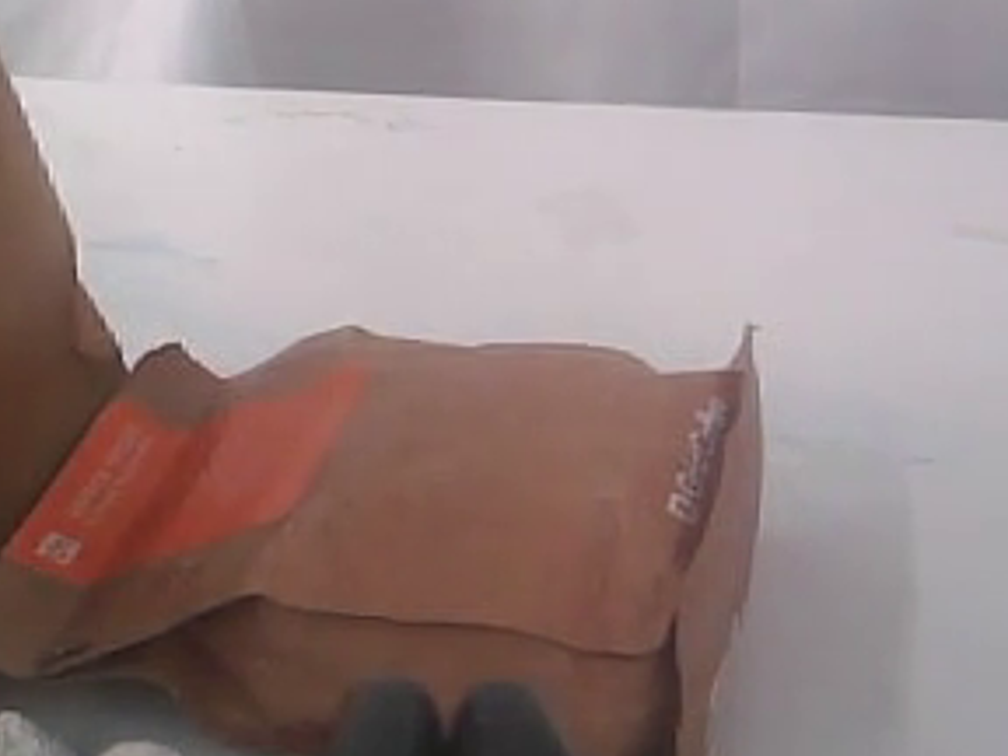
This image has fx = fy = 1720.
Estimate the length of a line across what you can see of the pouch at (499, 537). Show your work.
Actual size ≈ 17.3 cm
Endpoints: (76, 452), (748, 587)
Size in the image = √((748 - 76)² + (587 - 452)²) = 685 px
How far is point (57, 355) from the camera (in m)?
0.448
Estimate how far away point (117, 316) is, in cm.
58.5
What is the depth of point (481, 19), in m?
0.824
